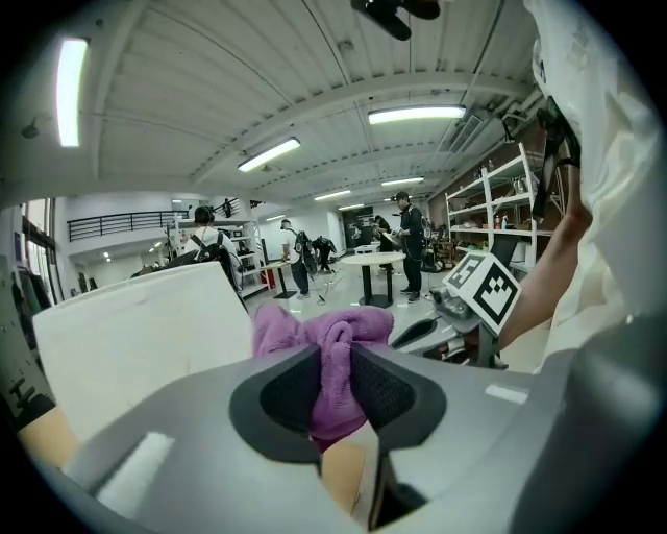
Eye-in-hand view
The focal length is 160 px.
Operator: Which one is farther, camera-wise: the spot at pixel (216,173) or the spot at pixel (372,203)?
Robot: Probably the spot at pixel (372,203).
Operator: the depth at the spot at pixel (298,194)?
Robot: About 4.83 meters.
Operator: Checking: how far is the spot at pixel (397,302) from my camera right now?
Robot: Roughly 2.36 meters.
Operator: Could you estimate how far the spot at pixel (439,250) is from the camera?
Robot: Its depth is about 4.12 meters.
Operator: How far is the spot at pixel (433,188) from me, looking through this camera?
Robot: 4.48 meters.
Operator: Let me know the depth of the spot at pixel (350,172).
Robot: That's 4.02 meters.
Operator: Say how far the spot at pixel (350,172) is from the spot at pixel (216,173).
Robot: Straight line: 3.37 meters.
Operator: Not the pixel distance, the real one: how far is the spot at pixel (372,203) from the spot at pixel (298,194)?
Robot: Around 2.45 meters.
